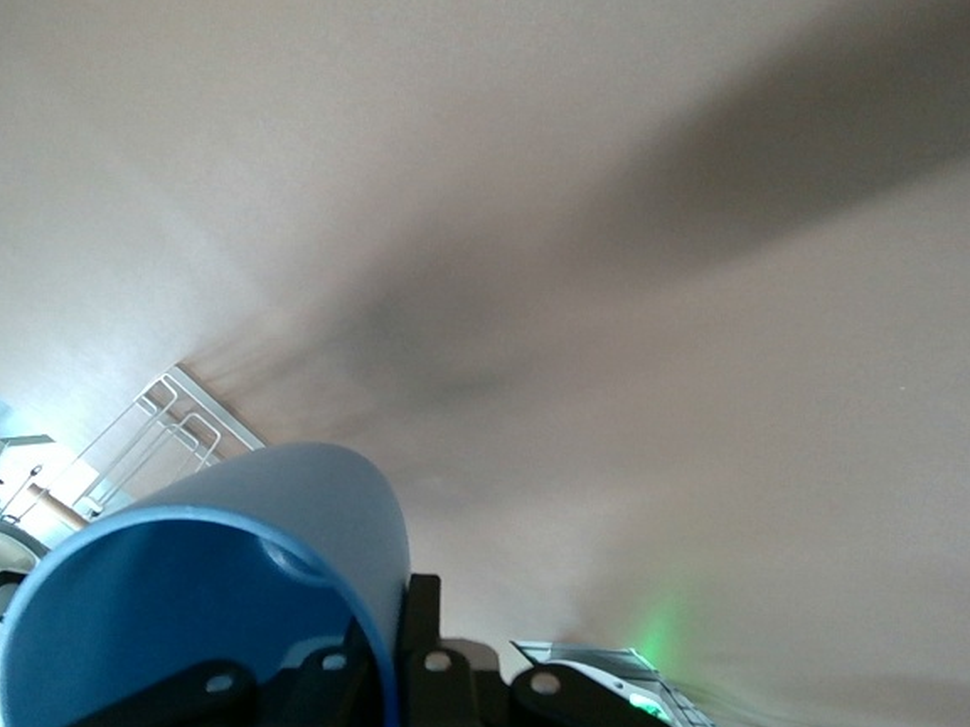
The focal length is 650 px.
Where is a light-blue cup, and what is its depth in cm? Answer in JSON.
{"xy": [248, 562], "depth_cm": 21.2}
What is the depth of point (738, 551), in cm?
51.6
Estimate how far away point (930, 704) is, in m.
0.547
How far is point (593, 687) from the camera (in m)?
0.107
